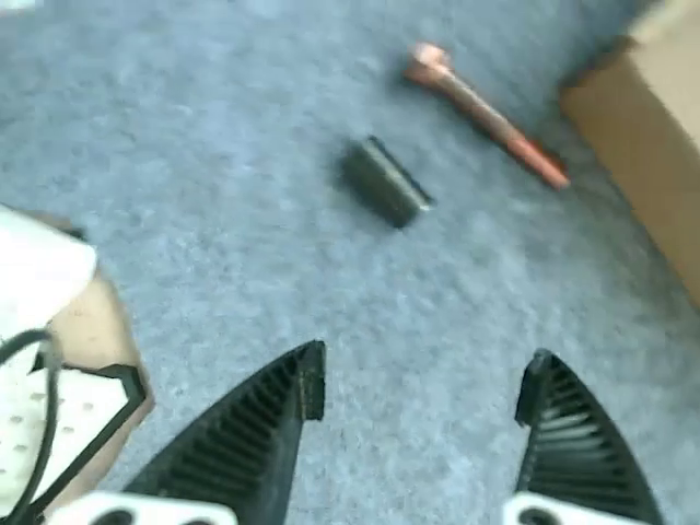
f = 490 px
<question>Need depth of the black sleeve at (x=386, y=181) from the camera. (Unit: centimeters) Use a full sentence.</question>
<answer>The z-distance from the camera to the black sleeve at (x=386, y=181) is 18.4 centimeters.</answer>
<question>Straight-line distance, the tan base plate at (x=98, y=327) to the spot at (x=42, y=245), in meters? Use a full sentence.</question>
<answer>The tan base plate at (x=98, y=327) and the spot at (x=42, y=245) sit about 0.037 meters from each other.</answer>
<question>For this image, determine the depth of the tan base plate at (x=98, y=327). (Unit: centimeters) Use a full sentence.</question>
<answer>The tan base plate at (x=98, y=327) lies at roughly 19.1 centimeters from the camera.</answer>
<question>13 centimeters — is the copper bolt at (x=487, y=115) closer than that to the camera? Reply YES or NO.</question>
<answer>NO</answer>
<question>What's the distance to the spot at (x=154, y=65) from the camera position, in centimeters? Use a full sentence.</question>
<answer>The spot at (x=154, y=65) sits 18.8 centimeters from the camera.</answer>
